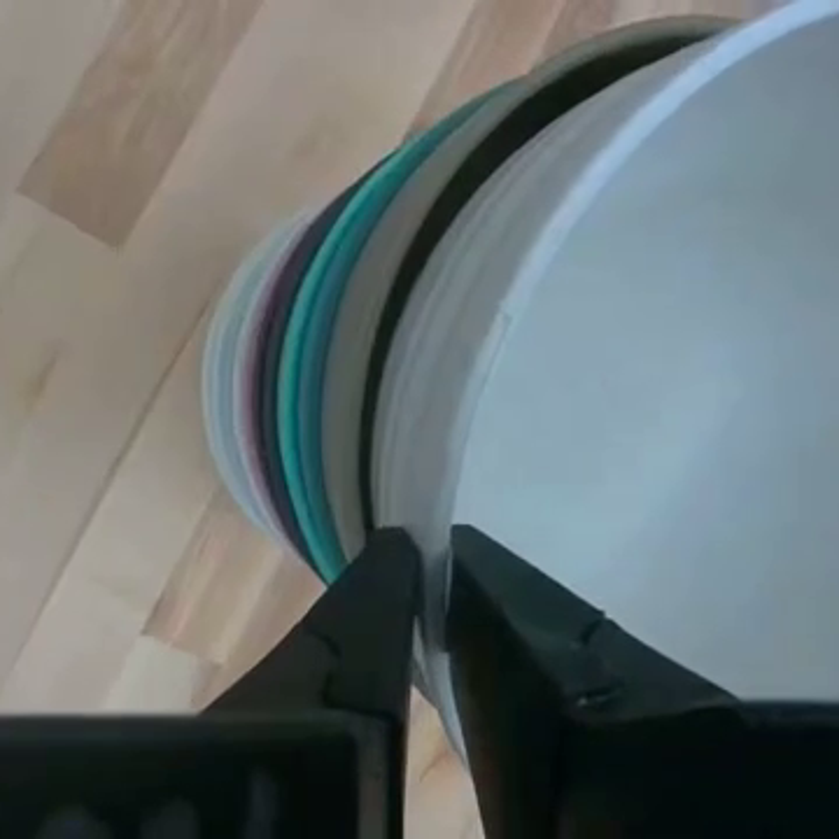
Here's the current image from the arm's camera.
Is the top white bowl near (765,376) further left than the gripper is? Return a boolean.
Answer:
False
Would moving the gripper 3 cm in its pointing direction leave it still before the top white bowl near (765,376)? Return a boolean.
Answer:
True
